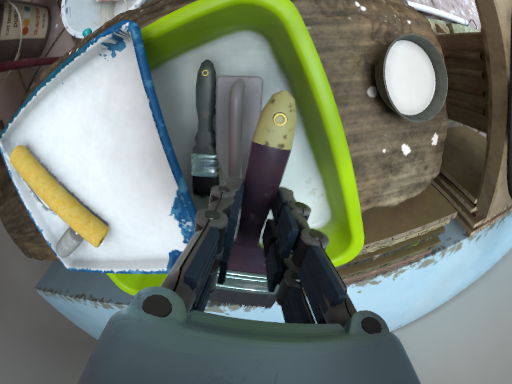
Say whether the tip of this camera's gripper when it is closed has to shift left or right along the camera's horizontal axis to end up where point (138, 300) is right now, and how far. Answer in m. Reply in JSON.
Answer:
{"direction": "left", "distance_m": 0.029}

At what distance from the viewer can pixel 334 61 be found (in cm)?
22.9

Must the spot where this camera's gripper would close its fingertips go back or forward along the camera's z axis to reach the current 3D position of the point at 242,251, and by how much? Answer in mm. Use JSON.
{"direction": "forward", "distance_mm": 24}

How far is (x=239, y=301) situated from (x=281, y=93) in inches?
7.96

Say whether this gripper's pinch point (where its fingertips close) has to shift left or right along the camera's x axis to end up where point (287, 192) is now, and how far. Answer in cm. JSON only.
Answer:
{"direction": "right", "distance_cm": 2.4}

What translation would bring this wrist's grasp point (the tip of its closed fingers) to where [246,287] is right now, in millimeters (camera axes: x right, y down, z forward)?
(-8, 72, 46)

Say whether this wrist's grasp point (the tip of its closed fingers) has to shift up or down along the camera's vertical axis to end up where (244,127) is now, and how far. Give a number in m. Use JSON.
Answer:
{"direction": "up", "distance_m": 0.097}

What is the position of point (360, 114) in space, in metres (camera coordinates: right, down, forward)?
(0.149, -0.111, 0.263)

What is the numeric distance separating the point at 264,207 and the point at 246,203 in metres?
0.013

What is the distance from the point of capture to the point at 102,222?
252mm

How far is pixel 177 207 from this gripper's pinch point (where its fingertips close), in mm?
132

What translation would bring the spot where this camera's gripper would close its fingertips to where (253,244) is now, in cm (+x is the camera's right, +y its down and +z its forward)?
(-0.1, 2.1, 2.1)

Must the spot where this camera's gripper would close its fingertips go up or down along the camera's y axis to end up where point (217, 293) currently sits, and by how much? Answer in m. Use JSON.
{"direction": "down", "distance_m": 0.083}

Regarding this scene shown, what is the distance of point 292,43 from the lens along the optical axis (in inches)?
6.38

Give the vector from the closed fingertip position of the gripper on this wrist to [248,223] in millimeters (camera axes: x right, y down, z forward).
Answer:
(-4, 2, 11)

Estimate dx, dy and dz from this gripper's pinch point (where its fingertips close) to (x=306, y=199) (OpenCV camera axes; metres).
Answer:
(0.081, -0.010, 0.180)

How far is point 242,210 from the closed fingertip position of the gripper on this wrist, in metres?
0.014

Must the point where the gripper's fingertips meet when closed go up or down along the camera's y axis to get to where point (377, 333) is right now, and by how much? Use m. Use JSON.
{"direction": "down", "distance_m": 0.021}

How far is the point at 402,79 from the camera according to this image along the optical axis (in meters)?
0.213
